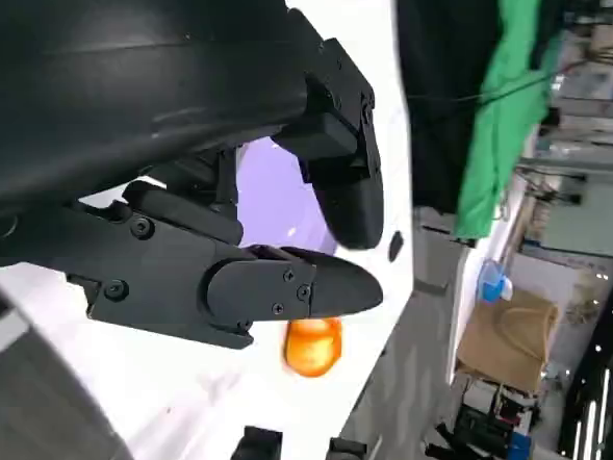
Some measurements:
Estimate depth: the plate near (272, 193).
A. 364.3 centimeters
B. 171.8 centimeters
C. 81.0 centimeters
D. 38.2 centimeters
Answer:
D.
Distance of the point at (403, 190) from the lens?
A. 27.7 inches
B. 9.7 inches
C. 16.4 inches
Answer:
A.
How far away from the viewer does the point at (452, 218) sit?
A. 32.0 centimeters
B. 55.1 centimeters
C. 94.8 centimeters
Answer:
C.
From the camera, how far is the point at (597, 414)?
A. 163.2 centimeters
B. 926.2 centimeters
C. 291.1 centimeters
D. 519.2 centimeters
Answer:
D.
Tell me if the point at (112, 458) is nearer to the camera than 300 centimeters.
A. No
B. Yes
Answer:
B.
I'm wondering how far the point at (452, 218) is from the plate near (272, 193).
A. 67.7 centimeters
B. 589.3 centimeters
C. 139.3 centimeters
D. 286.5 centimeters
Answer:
A.
